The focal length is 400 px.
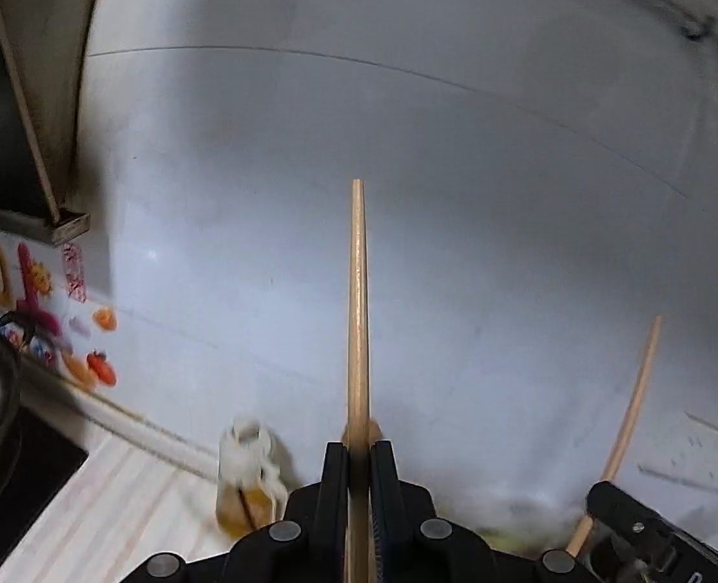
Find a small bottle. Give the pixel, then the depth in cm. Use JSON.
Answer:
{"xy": [249, 486], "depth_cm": 35.9}

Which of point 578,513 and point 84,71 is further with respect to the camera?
point 578,513

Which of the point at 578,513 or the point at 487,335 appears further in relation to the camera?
the point at 578,513

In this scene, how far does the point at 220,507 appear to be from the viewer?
15.75 inches

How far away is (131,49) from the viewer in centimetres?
28.4

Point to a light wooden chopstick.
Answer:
(357, 324)

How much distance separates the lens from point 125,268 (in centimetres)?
38.7

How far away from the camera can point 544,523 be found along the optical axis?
1.233 ft

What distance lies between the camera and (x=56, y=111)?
0.892 feet

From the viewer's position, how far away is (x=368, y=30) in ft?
0.828

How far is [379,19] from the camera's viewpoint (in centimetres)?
24.7

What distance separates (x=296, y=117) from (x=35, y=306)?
49.6cm

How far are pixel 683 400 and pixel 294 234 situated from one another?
0.434 meters

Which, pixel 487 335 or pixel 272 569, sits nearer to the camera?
pixel 272 569

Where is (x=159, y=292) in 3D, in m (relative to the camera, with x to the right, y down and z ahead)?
(-0.215, -0.005, 0.389)

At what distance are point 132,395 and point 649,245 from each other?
627 millimetres

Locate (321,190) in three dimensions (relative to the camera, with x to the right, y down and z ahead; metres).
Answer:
(-0.029, -0.083, 0.312)

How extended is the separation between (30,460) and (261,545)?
1.970 feet

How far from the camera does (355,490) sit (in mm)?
109
